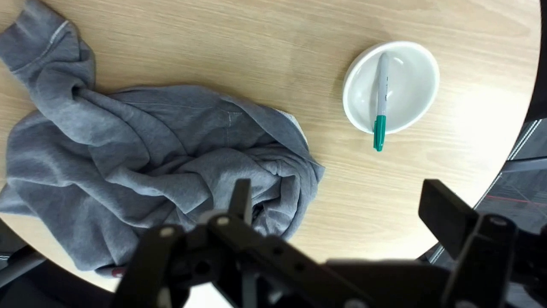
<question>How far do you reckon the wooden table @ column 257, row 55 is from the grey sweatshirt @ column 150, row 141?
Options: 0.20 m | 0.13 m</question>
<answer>0.20 m</answer>
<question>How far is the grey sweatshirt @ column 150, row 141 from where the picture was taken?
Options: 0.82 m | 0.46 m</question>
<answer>0.46 m</answer>
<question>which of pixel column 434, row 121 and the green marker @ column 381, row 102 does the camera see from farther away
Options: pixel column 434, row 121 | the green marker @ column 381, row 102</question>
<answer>pixel column 434, row 121</answer>
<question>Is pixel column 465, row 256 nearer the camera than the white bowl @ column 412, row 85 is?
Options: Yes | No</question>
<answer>Yes</answer>
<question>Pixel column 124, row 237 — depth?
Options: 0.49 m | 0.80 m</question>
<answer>0.49 m</answer>
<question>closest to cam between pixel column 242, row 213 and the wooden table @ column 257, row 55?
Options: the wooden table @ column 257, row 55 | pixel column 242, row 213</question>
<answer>pixel column 242, row 213</answer>
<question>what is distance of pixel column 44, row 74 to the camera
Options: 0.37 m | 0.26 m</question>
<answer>0.37 m</answer>
